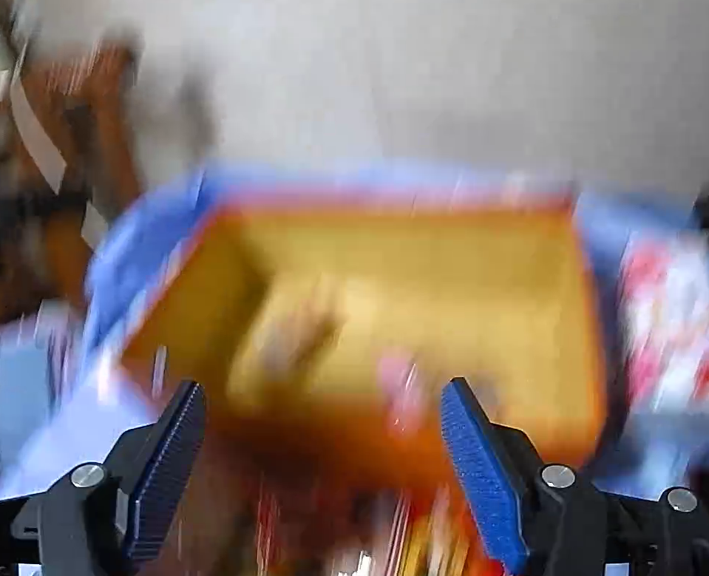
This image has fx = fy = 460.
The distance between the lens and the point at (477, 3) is 39.8 cm.
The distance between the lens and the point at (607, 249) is 46.7 cm.
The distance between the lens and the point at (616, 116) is 42.0 cm.
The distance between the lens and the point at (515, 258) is 40.6 cm.
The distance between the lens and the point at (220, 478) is 28.6 cm.
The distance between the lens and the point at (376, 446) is 26.4 cm.
